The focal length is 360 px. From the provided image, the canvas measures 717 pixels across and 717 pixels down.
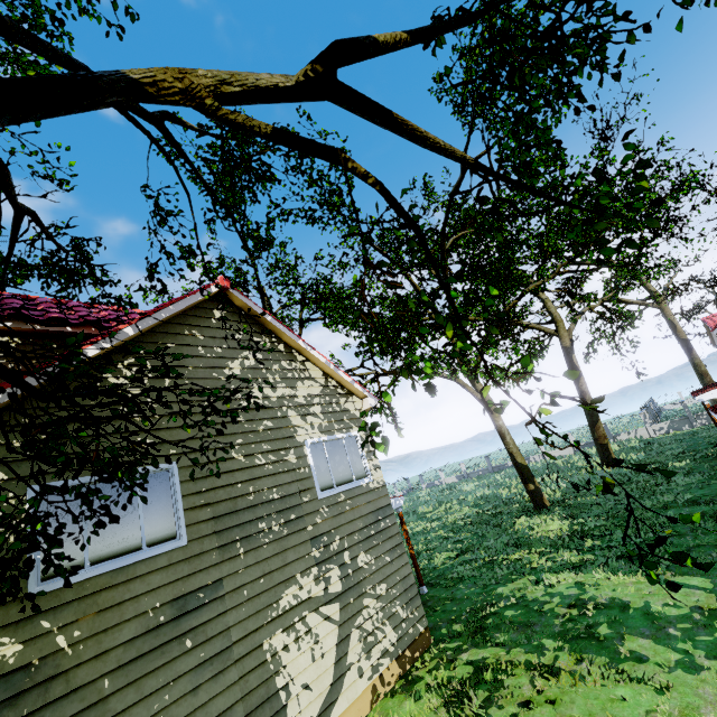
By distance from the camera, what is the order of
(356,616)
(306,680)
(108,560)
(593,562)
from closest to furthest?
(108,560) → (306,680) → (356,616) → (593,562)

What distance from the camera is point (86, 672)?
183 inches

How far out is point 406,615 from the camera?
871 cm

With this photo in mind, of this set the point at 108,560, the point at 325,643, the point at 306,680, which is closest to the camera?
the point at 108,560

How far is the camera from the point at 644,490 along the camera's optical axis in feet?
52.7

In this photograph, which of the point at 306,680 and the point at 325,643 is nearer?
the point at 306,680

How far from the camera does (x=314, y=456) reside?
8836mm

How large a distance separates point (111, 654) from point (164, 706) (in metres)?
1.07

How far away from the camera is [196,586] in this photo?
19.4 feet

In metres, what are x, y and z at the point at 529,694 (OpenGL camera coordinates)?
(2.99, -5.87, -6.27)

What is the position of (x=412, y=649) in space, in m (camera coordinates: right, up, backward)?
(1.28, -6.87, -8.48)

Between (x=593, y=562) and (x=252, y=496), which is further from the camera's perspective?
(x=593, y=562)

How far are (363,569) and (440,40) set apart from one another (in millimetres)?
9411

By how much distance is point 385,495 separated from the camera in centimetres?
998

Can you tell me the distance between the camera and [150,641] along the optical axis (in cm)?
523

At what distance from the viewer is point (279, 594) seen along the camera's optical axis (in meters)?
6.80

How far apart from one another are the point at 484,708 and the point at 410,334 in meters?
21.8

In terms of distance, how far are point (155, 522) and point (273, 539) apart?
2.27 meters

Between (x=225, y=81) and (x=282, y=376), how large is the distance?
746cm

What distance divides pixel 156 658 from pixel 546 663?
22.6ft

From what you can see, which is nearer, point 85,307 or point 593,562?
point 85,307

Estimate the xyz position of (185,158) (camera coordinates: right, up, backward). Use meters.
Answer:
(-2.84, 3.28, -5.88)

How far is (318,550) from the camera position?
25.6 feet
